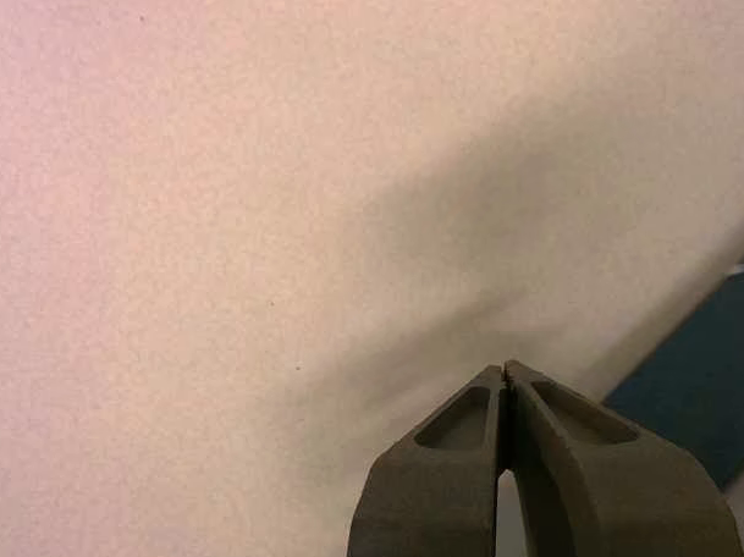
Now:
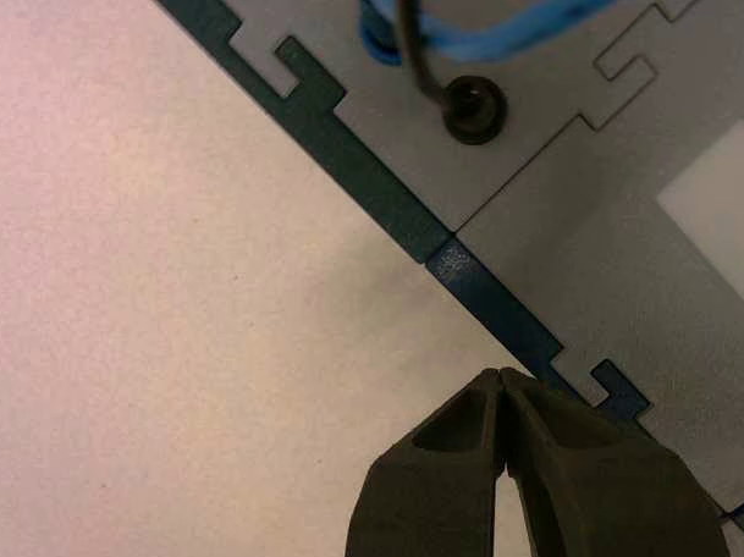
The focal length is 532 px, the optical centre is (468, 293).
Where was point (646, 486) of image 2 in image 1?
on the gripper
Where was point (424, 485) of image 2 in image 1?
on the gripper
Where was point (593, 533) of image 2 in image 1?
on the gripper
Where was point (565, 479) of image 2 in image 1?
on the gripper
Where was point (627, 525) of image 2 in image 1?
on the gripper
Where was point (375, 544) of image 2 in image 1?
on the gripper
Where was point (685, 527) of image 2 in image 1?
on the gripper
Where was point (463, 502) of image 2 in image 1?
on the gripper
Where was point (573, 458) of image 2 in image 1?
on the gripper
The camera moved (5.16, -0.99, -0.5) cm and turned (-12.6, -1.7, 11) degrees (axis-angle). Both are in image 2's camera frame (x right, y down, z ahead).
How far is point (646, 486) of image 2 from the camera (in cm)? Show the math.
In image 1: it moves with the camera, so can't triangulate
Estimated depth ~ 7.6 cm
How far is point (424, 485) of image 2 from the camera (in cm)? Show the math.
In image 1: it moves with the camera, so can't triangulate
Estimated depth ~ 7.7 cm
